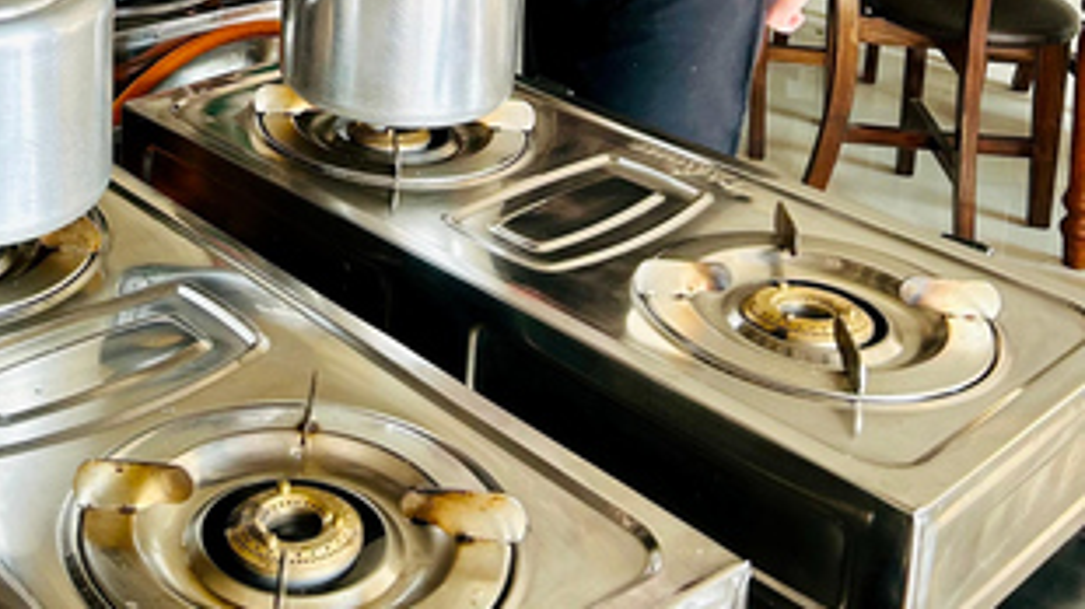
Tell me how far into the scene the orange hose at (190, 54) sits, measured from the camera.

2.76 m

